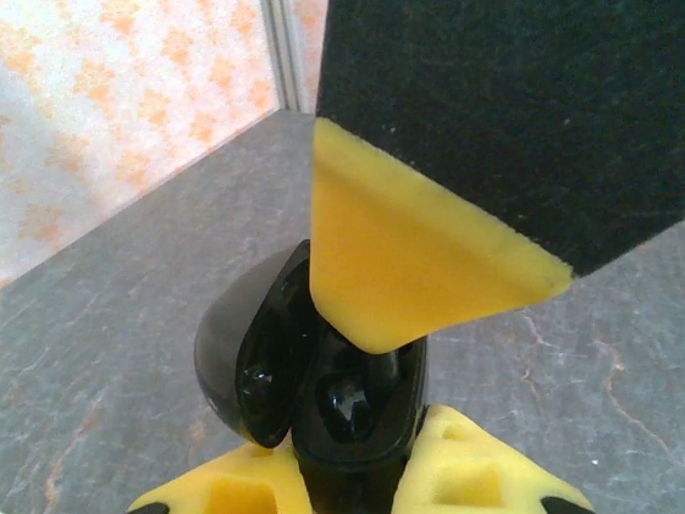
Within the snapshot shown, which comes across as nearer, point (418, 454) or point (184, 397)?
point (418, 454)

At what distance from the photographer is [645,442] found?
0.350m

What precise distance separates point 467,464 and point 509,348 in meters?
0.386

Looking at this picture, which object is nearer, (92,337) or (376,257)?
(376,257)

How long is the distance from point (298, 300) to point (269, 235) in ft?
1.670

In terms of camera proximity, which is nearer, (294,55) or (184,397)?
(184,397)

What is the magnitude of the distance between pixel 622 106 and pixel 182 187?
71.7 centimetres

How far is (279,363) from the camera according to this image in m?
0.081

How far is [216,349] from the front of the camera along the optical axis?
0.076m

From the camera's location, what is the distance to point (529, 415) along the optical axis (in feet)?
1.232

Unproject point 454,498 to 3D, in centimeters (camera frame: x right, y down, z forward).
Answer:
(1.6, 3.5, 6.9)

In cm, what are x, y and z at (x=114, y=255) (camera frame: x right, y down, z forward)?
(-28.0, -0.1, 59.1)

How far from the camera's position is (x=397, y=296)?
64 millimetres

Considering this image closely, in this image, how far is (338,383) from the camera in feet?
0.276

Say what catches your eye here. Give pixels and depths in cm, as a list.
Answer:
- open black case (264,369): 7.6 cm
- black earbud (346,404): 8.1 cm

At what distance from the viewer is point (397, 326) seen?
70 mm

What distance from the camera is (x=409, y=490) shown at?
63mm

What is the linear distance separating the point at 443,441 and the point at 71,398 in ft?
1.480
